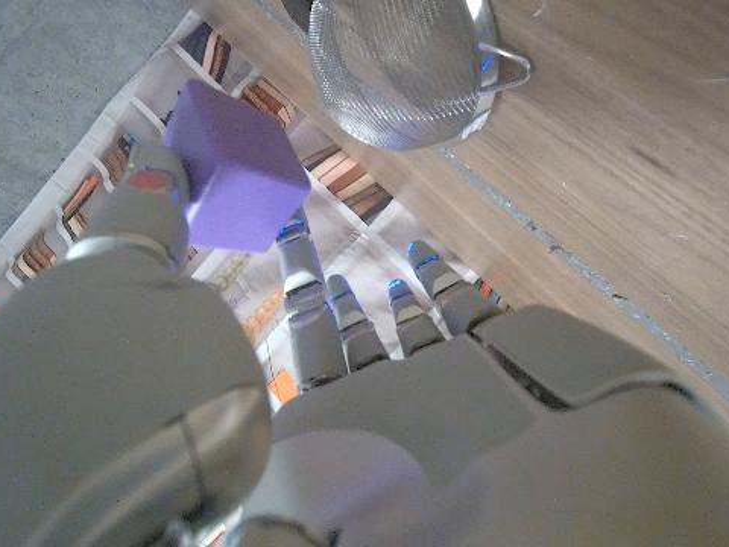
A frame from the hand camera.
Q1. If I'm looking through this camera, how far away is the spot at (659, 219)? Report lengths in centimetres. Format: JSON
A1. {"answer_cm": 18.3}

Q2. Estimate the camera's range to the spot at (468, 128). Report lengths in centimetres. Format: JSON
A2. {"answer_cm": 21.6}

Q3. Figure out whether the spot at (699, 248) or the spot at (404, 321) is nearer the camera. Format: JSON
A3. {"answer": "spot at (404, 321)"}

